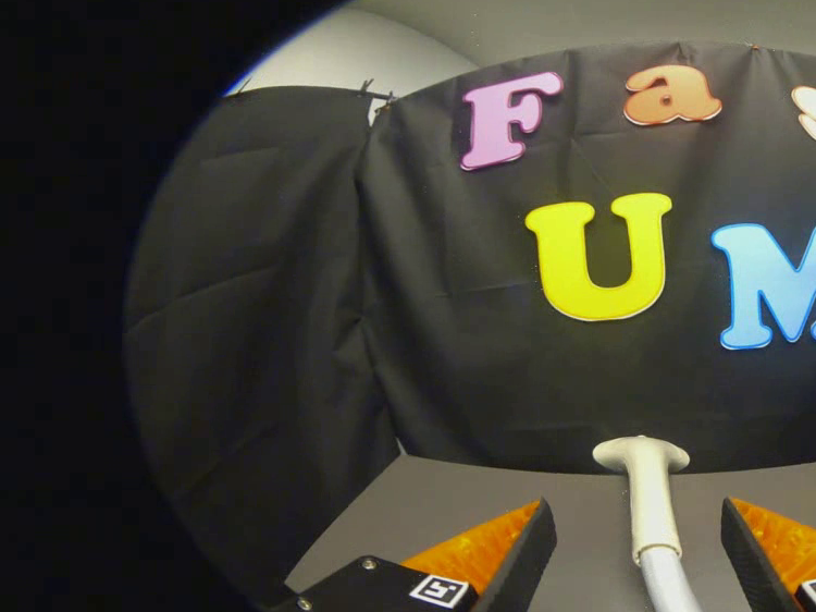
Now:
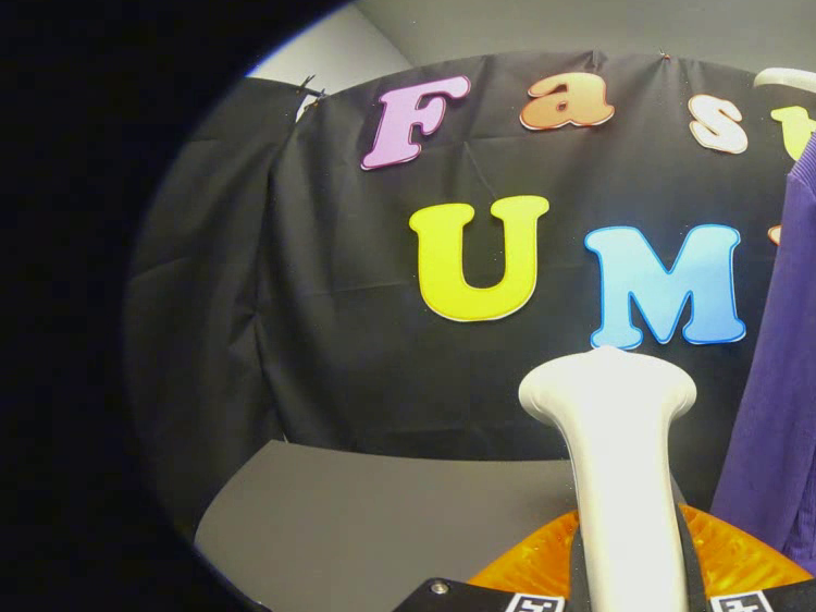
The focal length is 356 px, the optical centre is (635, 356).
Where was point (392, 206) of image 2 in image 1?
[504, 206]
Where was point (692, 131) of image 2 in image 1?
[802, 124]
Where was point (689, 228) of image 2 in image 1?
[814, 225]
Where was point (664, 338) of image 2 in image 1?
[793, 336]
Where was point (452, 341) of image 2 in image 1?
[579, 340]
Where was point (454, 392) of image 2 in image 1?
[582, 392]
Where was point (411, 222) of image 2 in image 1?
[528, 222]
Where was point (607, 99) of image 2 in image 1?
[711, 93]
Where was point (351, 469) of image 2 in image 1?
[508, 489]
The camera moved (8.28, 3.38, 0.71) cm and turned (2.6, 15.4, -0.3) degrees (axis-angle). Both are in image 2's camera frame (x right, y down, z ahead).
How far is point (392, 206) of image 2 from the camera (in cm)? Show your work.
Match in image 1: (504, 206)
Lens distortion: too large to triangulate
Depth ≈ 61.3 cm
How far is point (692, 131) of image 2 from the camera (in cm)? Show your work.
Match in image 1: (802, 124)
Lens distortion: too large to triangulate
Depth ≈ 71.7 cm
